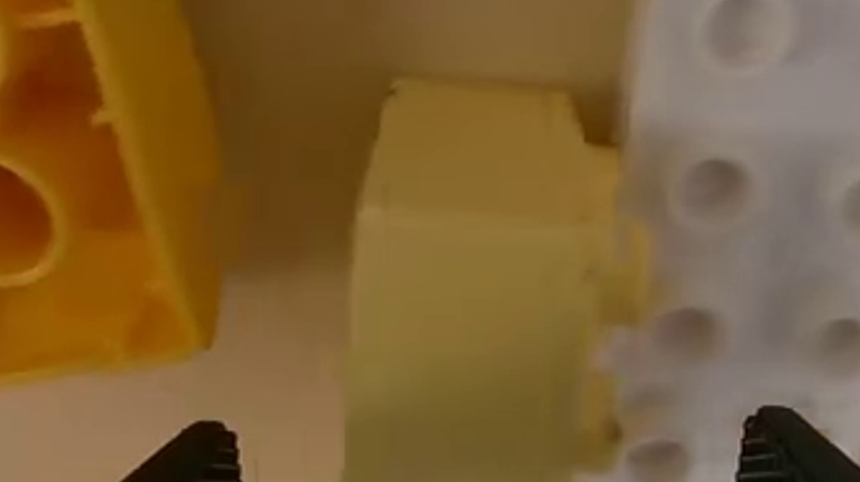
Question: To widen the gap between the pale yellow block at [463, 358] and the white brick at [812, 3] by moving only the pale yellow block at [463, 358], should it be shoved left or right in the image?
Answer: left

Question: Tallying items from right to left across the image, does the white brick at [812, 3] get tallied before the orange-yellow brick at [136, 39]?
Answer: yes

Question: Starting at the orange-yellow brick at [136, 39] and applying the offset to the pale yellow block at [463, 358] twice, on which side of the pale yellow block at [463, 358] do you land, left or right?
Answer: right

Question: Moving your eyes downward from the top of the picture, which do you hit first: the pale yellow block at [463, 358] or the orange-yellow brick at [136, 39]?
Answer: the orange-yellow brick

